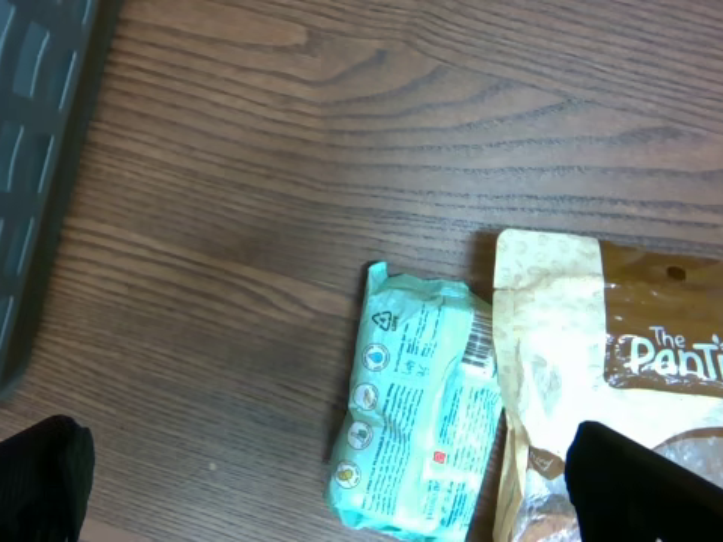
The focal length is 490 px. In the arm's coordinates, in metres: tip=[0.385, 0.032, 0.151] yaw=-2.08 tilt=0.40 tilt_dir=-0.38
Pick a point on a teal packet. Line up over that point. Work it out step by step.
Teal packet: at (416, 438)
Going straight down, the gripper lands at: (338, 321)
Gap right in the picture ≈ 0.037 m
Gap up in the picture ≈ -0.050 m
Picture right, in the arm's axes = (cos(yaw), sin(yaw)) = (cos(-2.08), sin(-2.08)) = (-0.487, -0.873)
Picture up, in the arm's axes = (-sin(yaw), cos(yaw)) = (0.873, -0.487)
Move = gap right × picture right + gap up × picture up = 0.037 × (-0.487, -0.873) + (-0.050) × (0.873, -0.487) = (-0.062, -0.008) m
New position = tip + move = (0.385, 0.032) + (-0.062, -0.008) = (0.323, 0.024) m
Length of the move = √((-0.062)² + (-0.008)²) = 0.063 m
Lined up before the move (within 0.02 m)? 0.063 ≥ 0.02, so no
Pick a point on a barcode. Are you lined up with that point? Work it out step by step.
Barcode: at (476, 359)
Going straight down, the gripper lands at: (338, 321)
Gap right in the picture ≈ 0.065 m
Gap up in the picture ≈ -0.013 m
Picture right, in the arm's axes = (cos(yaw), sin(yaw)) = (cos(-2.08), sin(-2.08)) = (-0.487, -0.873)
Picture up, in the arm's axes = (-sin(yaw), cos(yaw)) = (0.873, -0.487)
Move = gap right × picture right + gap up × picture up = 0.065 × (-0.487, -0.873) + (-0.013) × (0.873, -0.487) = (-0.043, -0.050) m
New position = tip + move = (0.385, 0.032) + (-0.043, -0.050) = (0.342, -0.018) m
Length of the move = √((-0.043)² + (-0.050)²) = 0.066 m
Lined up (within 0.02 m)? 0.066 ≥ 0.02, so no
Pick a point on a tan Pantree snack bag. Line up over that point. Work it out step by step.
Tan Pantree snack bag: at (649, 339)
Going straight down, the gripper lands at: (338, 321)
Gap right in the picture ≈ 0.124 m
Gap up in the picture ≈ 0.003 m
Picture right, in the arm's axes = (cos(yaw), sin(yaw)) = (cos(-2.08), sin(-2.08)) = (-0.487, -0.873)
Picture up, in the arm's axes = (-sin(yaw), cos(yaw)) = (0.873, -0.487)
Move = gap right × picture right + gap up × picture up = 0.124 × (-0.487, -0.873) + 0.003 × (0.873, -0.487) = (-0.058, -0.110) m
New position = tip + move = (0.385, 0.032) + (-0.058, -0.110) = (0.327, -0.078) m
Length of the move = √((-0.058)² + (-0.110)²) = 0.124 m
Lined up before the move (within 0.02 m)? 0.124 ≥ 0.02, so no
